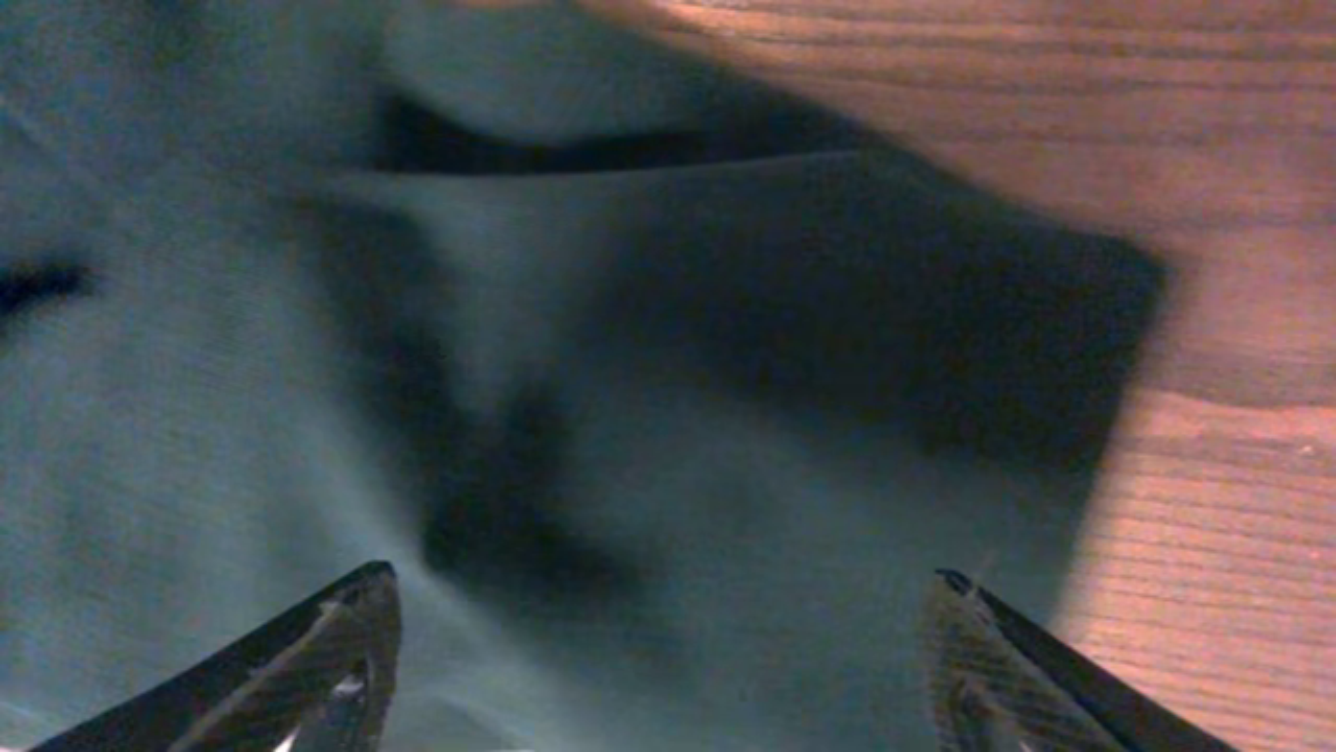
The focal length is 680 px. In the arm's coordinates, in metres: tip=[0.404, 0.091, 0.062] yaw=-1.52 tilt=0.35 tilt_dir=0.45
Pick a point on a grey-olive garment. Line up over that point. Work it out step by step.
Grey-olive garment: at (527, 324)
Going straight down, the gripper lands at: (703, 488)
Error right in the image ≈ -0.043 m
Error up in the image ≈ 0.038 m
Image right, in the arm's axes = (cos(yaw), sin(yaw)) = (cos(-1.52), sin(-1.52)) = (0.051, -0.999)
Image up, in the arm's axes = (-sin(yaw), cos(yaw)) = (0.999, 0.051)
Move = error right × image right + error up × image up = -0.043 × (0.051, -0.999) + 0.038 × (0.999, 0.051) = (0.036, 0.045) m
Target = tip + move = (0.404, 0.091) + (0.036, 0.045) = (0.440, 0.136) m
Length of the move = √(0.036² + 0.045²) = 0.058 m
Lined up before moving (within 0.02 m)? 0.058 ≥ 0.02, so no
